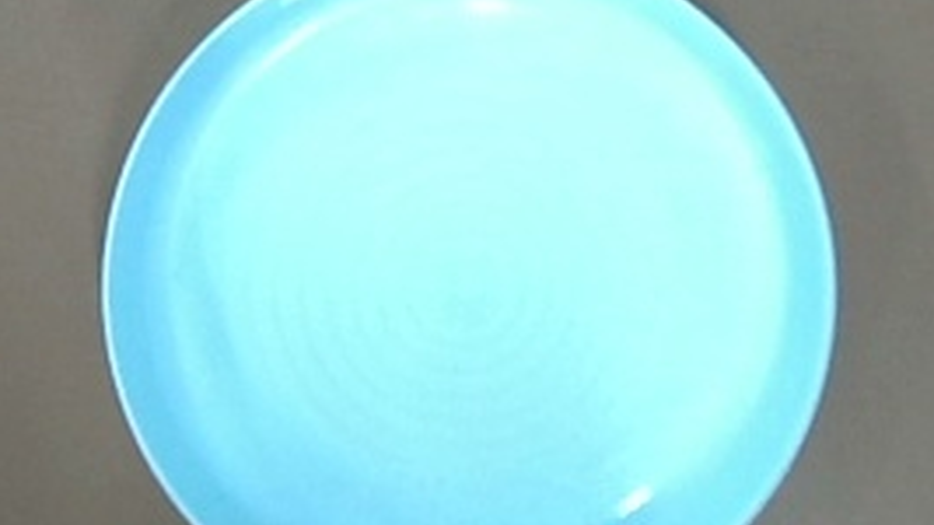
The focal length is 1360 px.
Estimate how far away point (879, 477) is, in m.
0.366
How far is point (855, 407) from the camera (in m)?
0.364
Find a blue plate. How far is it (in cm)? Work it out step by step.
Pixel: (470, 246)
Endpoints: (118, 199), (826, 349)
Span in pixels = √((826 − 118)² + (349 − 199)²) = 724 px
True span ≈ 18.5 cm
Distance = focal length × true span ÷ span in pixels = 1360 × 18.5 ÷ 724 = 34.8 cm
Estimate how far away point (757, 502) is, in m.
0.349
